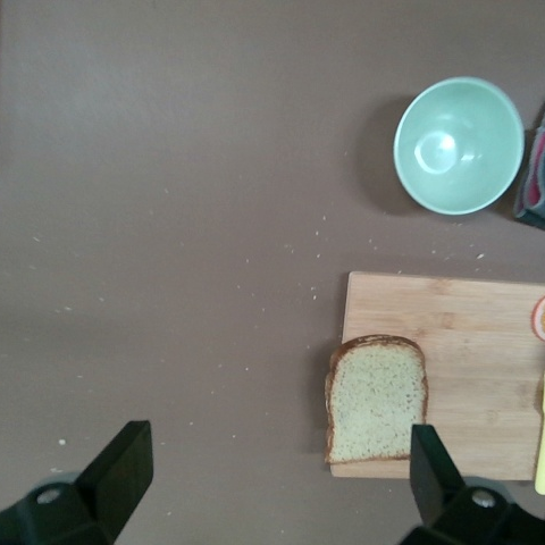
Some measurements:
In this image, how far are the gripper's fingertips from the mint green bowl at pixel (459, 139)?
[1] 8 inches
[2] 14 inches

2

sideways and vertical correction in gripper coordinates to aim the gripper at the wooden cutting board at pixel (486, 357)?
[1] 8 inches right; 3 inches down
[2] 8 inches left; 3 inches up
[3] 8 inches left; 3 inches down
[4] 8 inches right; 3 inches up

1

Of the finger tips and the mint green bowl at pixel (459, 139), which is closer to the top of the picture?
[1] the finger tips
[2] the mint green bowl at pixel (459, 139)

2

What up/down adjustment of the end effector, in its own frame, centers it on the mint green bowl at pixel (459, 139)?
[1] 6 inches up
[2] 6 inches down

1

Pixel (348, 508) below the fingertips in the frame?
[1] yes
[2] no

1

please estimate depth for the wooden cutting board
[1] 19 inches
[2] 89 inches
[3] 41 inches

1

